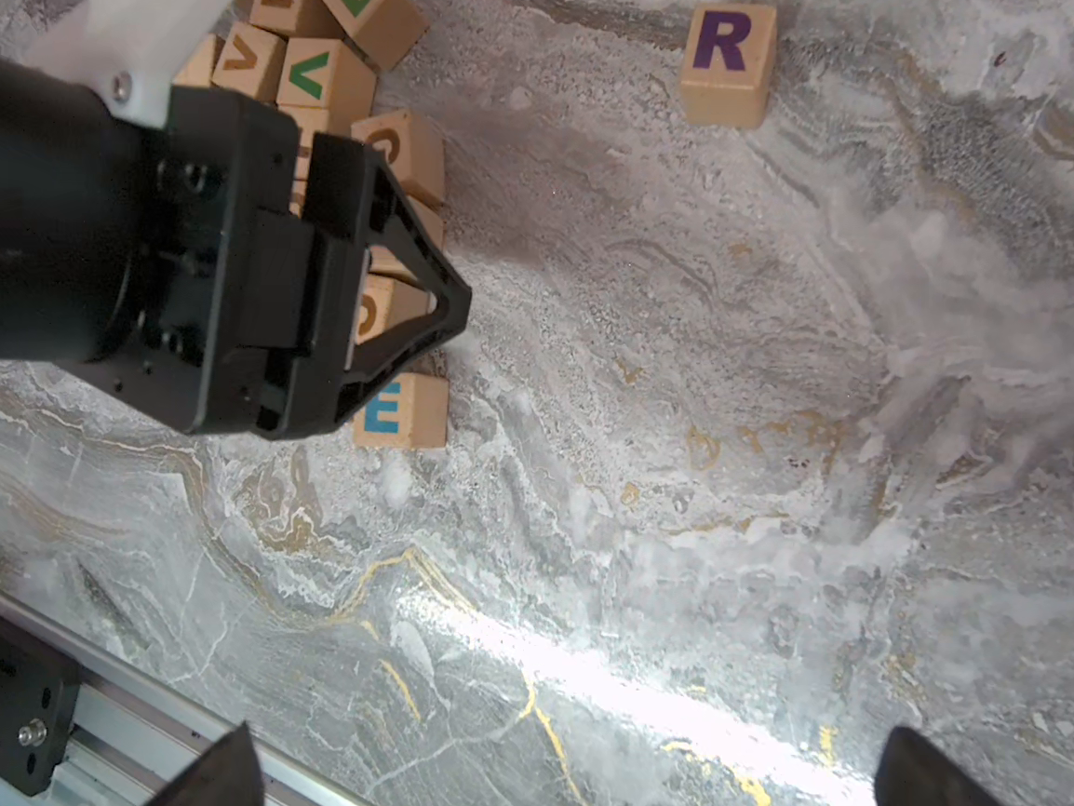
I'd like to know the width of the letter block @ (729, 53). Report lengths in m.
0.032 meters
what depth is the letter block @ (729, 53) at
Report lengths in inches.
8.9 inches
